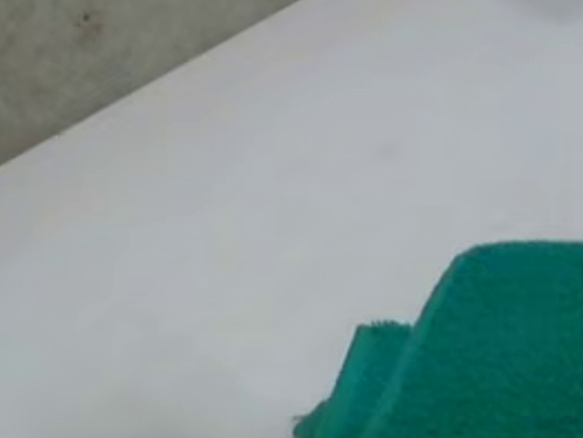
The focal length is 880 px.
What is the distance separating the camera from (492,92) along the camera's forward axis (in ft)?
1.653

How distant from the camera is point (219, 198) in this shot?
0.502m

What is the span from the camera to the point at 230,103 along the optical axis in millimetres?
646

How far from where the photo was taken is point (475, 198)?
412 millimetres

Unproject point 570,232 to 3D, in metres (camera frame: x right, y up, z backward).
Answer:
(0.115, -0.005, -0.366)

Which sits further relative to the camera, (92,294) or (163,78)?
(163,78)

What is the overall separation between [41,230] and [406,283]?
10.85 inches

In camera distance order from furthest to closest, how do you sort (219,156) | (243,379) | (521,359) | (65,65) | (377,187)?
1. (65,65)
2. (219,156)
3. (377,187)
4. (243,379)
5. (521,359)

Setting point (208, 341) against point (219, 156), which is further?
point (219, 156)

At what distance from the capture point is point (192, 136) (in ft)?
2.000

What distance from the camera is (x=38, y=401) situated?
0.387 metres

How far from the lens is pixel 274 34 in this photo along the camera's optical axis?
2.556ft

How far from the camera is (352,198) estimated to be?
0.450m

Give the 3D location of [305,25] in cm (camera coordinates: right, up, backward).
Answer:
(1.3, 17.3, -76.6)

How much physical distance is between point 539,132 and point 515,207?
0.234 feet

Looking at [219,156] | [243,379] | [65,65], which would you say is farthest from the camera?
[65,65]

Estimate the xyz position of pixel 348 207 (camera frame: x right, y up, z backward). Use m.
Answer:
(0.028, 0.006, -0.442)

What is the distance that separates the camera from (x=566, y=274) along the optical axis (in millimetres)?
310

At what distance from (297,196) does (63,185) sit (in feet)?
0.704

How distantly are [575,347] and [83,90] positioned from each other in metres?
0.553

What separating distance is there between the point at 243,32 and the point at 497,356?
598 mm

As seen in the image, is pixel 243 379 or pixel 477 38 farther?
pixel 477 38

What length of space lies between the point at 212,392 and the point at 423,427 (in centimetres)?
11.1
